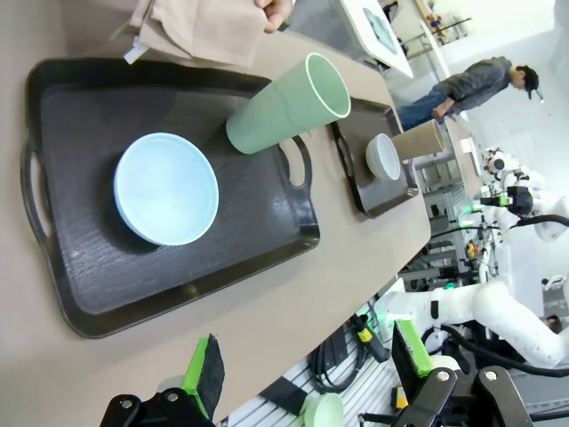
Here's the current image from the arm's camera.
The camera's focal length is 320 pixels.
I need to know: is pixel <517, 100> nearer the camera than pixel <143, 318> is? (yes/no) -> no
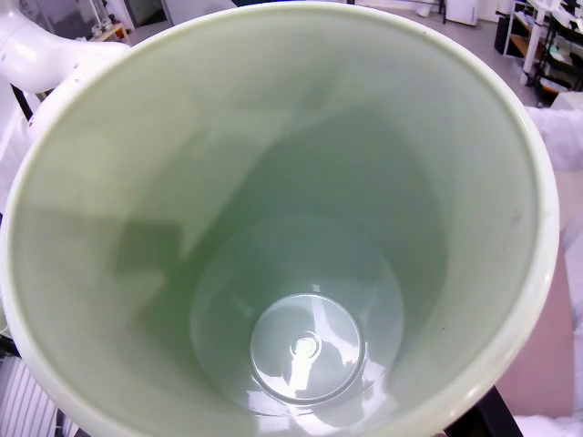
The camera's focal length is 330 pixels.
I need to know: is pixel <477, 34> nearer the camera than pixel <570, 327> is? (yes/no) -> no
